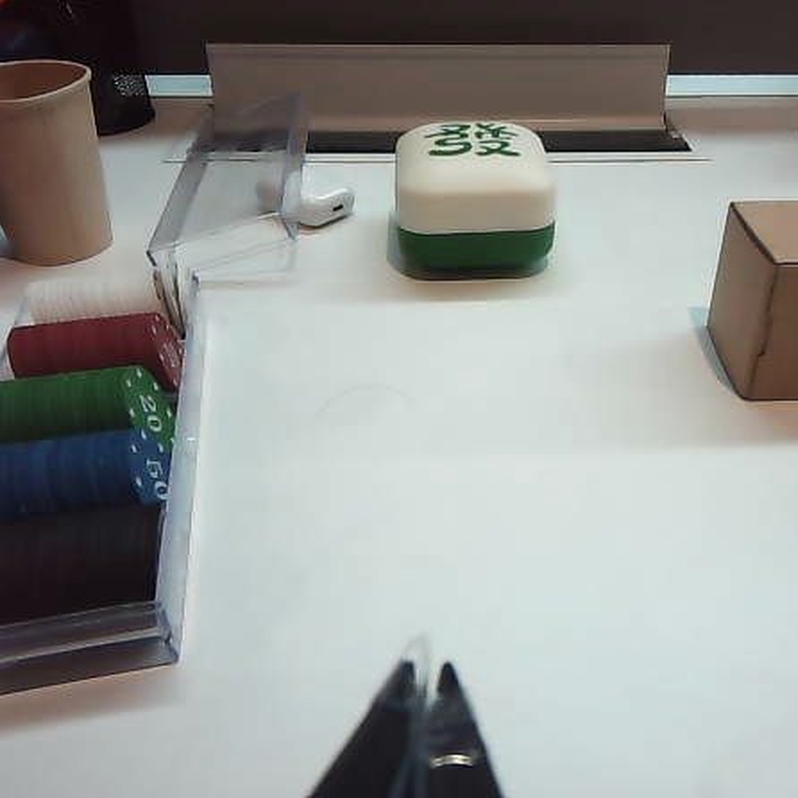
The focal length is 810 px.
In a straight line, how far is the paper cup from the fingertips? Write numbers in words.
forty-two centimetres
